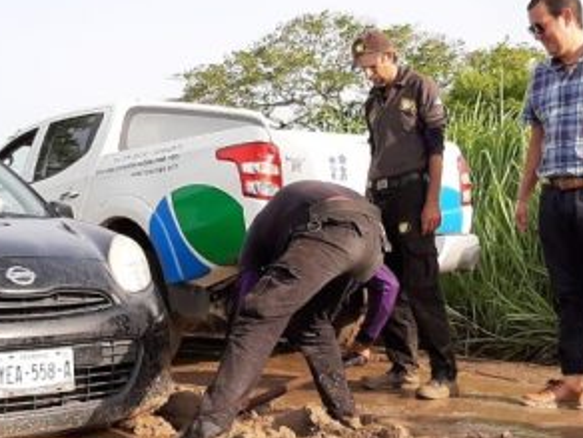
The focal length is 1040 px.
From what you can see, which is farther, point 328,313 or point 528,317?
point 528,317

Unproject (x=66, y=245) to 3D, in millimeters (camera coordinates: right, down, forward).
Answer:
(-945, 108, 4311)

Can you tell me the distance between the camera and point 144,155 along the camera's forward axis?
6557 mm

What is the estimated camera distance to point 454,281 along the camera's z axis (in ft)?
24.6

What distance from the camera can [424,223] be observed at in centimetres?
528

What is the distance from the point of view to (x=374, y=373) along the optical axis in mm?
6140

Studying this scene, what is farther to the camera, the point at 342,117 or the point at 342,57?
the point at 342,57

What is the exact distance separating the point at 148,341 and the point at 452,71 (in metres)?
26.6

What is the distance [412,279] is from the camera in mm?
5308

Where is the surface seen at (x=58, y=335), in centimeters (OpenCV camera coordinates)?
(-88, 44, 388)

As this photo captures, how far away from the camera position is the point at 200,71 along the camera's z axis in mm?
31091

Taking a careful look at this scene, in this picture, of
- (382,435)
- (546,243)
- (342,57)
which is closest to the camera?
(382,435)

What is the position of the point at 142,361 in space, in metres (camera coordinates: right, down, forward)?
(-0.61, 0.58, 4.18)

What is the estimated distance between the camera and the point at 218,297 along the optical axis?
6.06 metres

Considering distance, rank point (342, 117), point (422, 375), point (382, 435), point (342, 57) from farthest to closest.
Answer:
point (342, 57) → point (342, 117) → point (422, 375) → point (382, 435)

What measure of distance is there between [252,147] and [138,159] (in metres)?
1.07

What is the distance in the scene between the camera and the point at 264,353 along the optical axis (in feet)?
13.2

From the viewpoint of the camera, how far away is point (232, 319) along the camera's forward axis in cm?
419

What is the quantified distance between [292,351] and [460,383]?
1547mm

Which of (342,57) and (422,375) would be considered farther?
(342,57)

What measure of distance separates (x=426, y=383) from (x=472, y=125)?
3.70 metres

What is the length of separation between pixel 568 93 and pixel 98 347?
2.43 metres

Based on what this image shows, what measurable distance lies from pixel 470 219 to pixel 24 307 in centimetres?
357
